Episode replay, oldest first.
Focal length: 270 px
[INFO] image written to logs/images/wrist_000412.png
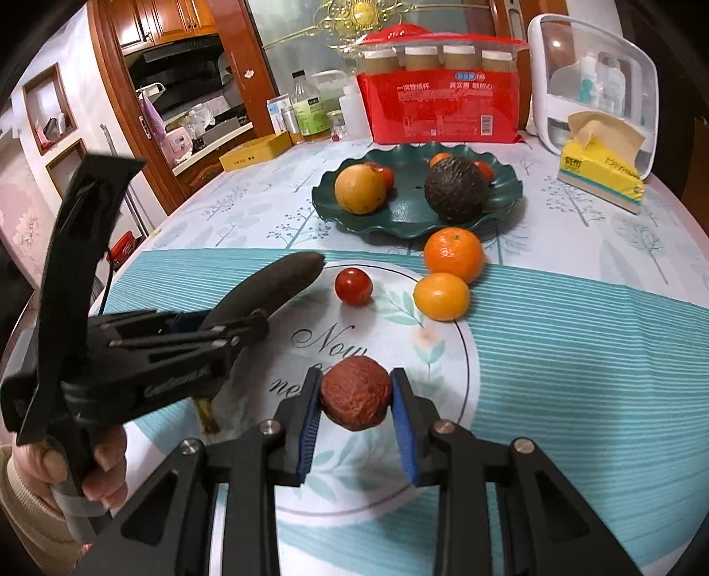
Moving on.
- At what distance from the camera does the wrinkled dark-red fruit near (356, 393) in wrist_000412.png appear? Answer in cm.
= 10.0
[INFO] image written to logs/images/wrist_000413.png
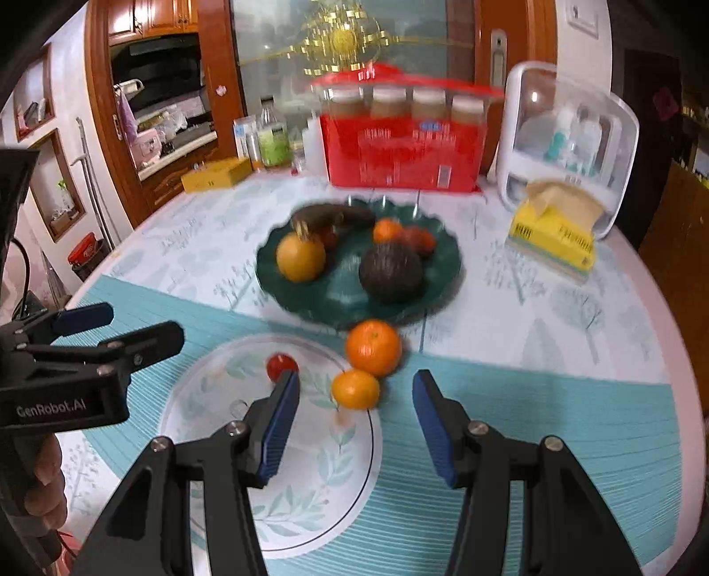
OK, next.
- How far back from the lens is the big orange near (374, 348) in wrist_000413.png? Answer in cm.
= 20.5
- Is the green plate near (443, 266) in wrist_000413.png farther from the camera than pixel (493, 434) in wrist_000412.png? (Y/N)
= Y
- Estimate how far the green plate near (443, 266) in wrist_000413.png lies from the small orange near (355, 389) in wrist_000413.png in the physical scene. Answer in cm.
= 17.5
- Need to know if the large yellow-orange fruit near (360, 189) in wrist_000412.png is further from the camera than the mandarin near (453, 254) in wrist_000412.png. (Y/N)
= Y
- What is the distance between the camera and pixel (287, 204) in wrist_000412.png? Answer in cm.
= 35.1
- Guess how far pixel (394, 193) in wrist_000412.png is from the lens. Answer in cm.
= 29.3
